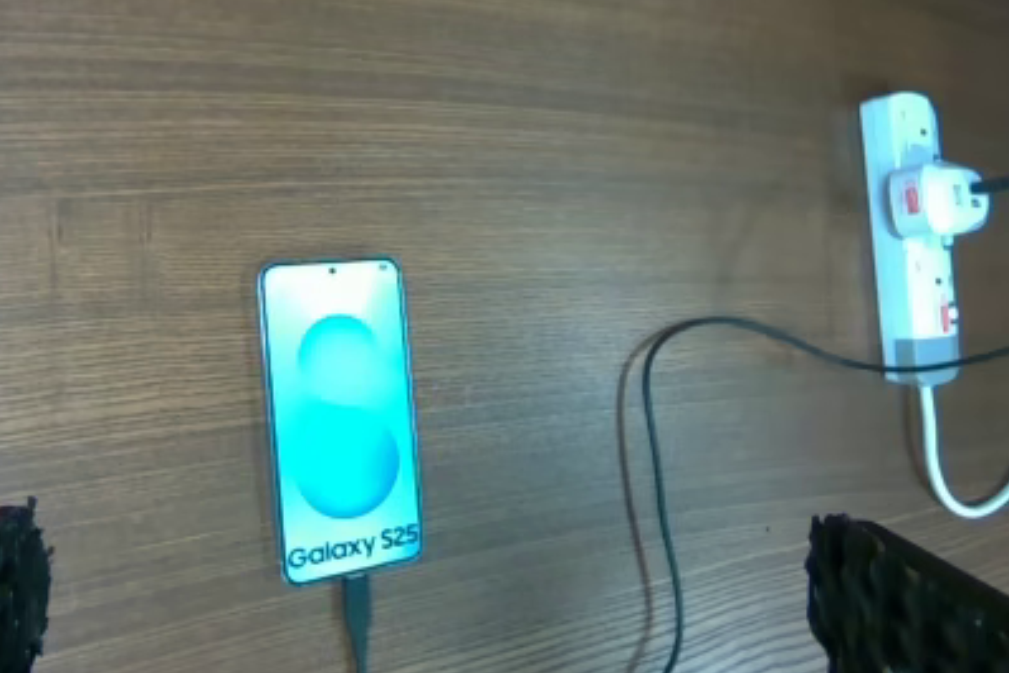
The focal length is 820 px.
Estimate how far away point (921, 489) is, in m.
0.585
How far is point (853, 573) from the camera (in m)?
0.091
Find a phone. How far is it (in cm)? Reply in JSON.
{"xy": [337, 385], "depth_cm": 38.4}
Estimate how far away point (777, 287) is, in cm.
53.7
